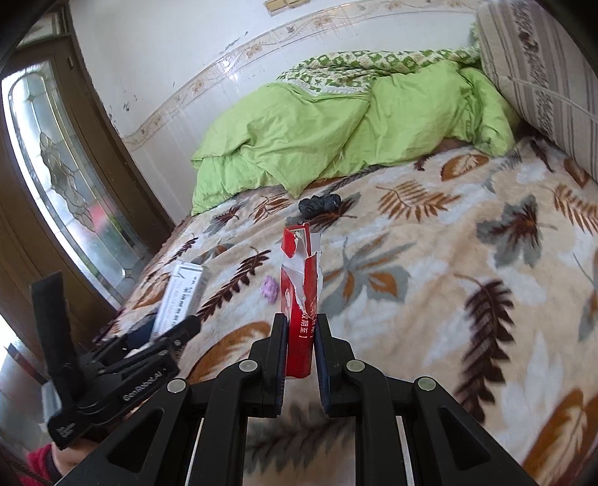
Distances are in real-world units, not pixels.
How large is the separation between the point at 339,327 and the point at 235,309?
0.170m

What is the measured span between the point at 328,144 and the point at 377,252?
13.92 inches

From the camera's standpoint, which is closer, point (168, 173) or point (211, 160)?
point (211, 160)

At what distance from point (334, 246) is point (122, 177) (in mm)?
1150

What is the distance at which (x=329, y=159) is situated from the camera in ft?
1.876

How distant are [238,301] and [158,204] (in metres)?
1.061

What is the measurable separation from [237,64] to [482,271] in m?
1.052

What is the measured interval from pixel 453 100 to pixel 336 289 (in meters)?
0.566

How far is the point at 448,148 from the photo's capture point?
1.640ft

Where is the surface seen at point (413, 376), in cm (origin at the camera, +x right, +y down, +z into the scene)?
(9.9, 11.2, 16.0)

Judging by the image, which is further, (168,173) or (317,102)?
(168,173)

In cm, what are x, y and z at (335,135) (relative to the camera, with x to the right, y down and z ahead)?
(9.2, -27.3, 54.4)

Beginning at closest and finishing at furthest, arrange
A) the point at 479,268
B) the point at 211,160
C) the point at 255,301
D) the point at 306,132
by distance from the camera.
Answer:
1. the point at 479,268
2. the point at 255,301
3. the point at 306,132
4. the point at 211,160

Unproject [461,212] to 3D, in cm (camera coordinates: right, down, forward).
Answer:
(24.4, -5.0, 28.9)

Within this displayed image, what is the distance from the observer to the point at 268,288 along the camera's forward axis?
325 mm

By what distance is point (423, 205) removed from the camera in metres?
0.354

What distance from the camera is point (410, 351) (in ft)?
0.594

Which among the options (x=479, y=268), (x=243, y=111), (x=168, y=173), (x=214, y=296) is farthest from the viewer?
(x=168, y=173)

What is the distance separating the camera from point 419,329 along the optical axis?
0.644 feet

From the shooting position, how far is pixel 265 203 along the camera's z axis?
623 millimetres

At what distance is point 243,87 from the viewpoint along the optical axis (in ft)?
2.652

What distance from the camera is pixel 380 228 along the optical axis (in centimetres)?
35.3

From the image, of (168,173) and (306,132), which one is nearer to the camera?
(306,132)
